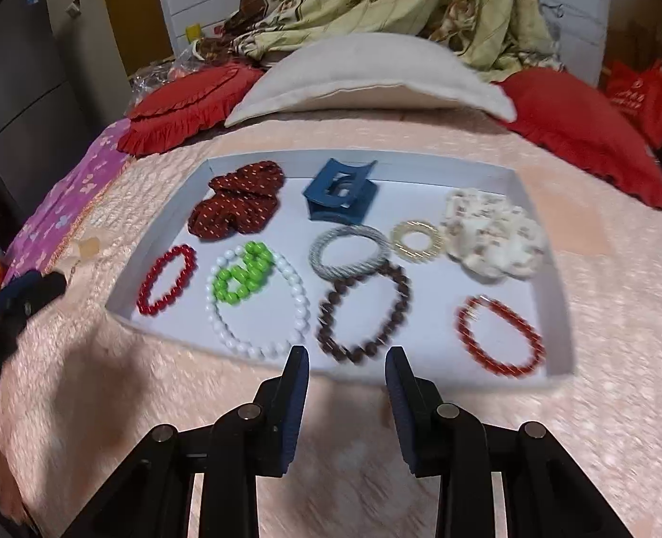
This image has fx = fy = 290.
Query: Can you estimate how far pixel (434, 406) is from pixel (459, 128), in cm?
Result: roughly 39.4 cm
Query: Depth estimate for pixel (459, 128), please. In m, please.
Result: I'd say 0.353 m.
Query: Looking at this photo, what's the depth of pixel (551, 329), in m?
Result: Roughly 0.154 m from the viewpoint.
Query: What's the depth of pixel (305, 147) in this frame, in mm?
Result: I'd estimate 345 mm.
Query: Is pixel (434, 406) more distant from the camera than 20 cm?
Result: no
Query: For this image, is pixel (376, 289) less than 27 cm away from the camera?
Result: yes
